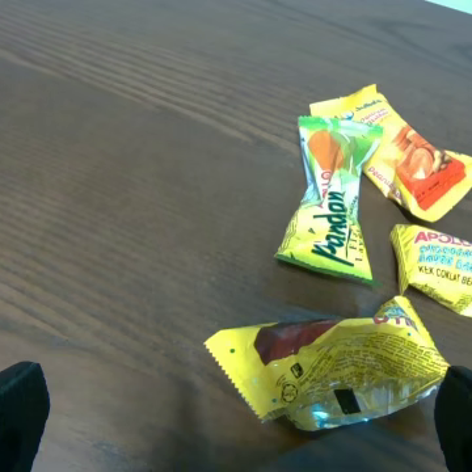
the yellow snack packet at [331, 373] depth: 18.1 centimetres
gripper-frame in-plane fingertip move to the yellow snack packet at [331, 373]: right by 4.0 centimetres, down by 6.0 centimetres
